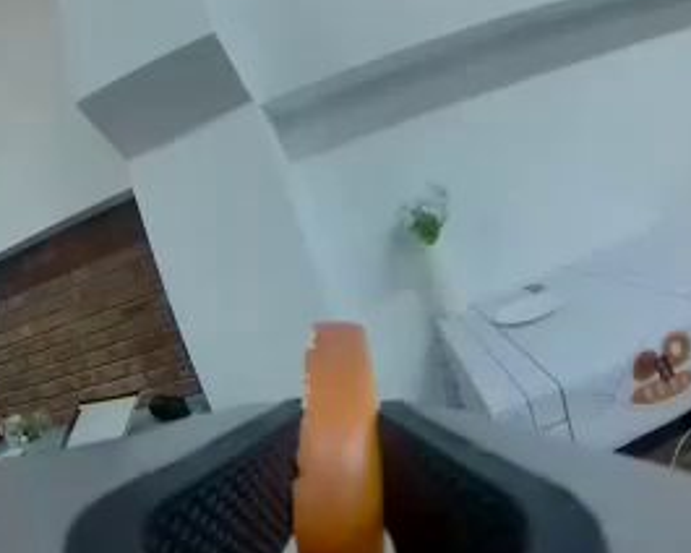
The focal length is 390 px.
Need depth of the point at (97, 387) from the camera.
127.4 cm
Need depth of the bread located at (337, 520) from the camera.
9.8 cm
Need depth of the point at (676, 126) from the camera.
97.6 cm
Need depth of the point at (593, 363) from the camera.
55.0 cm
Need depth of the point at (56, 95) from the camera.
99.6 cm
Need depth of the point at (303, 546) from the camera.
9.7 cm
